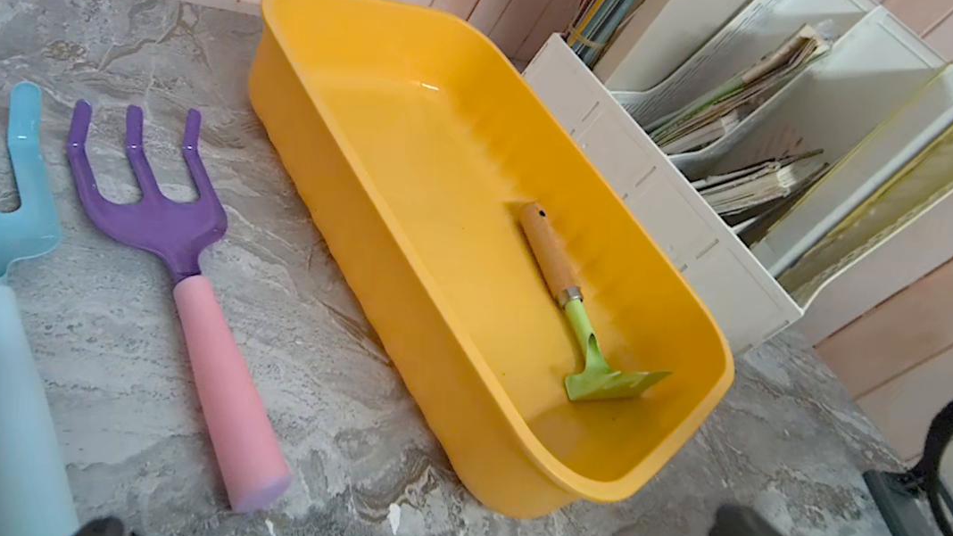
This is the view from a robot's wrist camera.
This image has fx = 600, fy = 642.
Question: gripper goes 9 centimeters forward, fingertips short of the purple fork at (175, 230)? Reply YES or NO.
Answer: YES.

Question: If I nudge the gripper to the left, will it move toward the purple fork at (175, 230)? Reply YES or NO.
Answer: YES.

